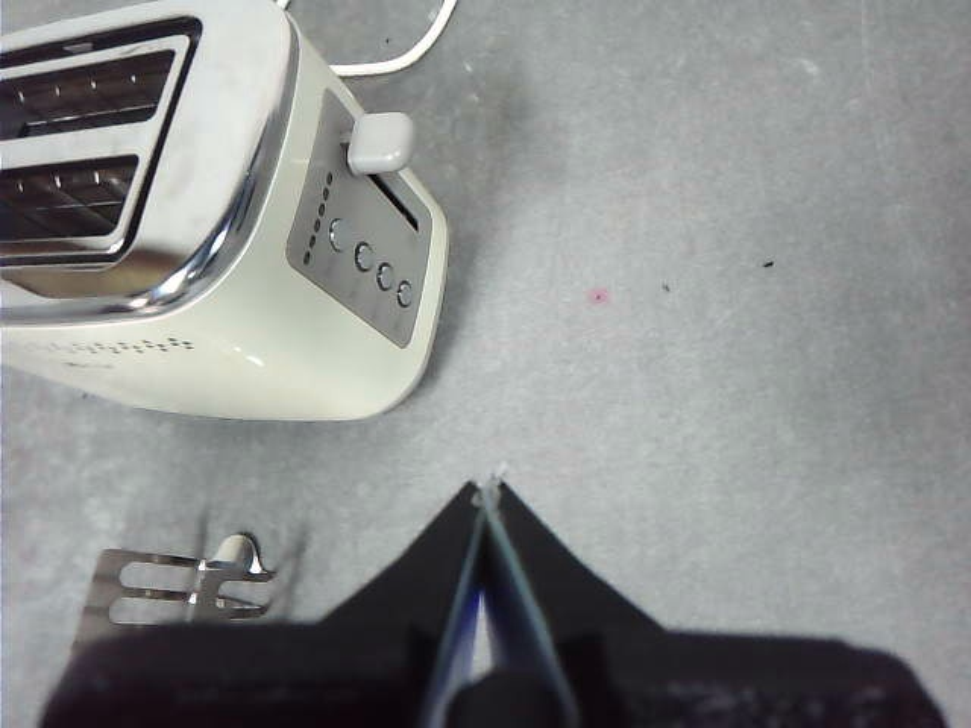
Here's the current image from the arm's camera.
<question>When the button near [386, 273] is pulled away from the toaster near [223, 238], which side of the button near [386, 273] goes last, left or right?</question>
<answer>Left</answer>
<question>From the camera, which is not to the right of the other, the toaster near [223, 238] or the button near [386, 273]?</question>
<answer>The toaster</answer>
